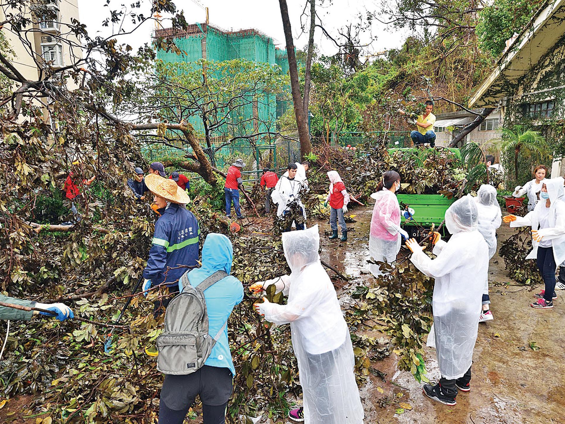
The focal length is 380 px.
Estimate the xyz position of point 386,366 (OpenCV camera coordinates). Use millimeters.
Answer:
(1051, 1567, 3894)

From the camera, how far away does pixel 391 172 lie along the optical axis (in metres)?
5.08

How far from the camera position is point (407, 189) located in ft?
20.7

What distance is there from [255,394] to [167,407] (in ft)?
3.49

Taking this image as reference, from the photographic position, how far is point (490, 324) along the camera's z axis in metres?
4.68

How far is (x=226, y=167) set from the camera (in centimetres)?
1313

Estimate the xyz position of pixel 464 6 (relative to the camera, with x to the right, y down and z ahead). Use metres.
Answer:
(6.39, -7.22, 13.50)

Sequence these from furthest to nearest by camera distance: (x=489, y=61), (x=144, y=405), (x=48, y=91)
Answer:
(x=489, y=61) → (x=48, y=91) → (x=144, y=405)

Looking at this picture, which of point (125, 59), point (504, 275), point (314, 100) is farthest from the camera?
point (314, 100)

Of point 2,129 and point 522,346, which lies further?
point 522,346

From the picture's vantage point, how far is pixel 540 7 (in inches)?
327

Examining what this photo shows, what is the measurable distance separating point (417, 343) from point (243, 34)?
2462 centimetres

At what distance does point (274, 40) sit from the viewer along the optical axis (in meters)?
26.7

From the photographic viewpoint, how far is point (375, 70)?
72.6ft

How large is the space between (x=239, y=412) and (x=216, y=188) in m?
7.94

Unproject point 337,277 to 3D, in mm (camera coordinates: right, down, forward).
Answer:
(887, 1051, 6163)

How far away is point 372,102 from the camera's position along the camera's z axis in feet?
63.7

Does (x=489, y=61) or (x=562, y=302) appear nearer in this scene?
(x=562, y=302)

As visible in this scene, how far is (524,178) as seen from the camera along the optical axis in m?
10.7

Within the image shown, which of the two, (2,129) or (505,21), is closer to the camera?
(2,129)

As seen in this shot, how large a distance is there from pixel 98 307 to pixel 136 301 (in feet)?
4.71

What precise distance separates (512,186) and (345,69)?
37.5 ft

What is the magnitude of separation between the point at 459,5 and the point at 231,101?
9279mm
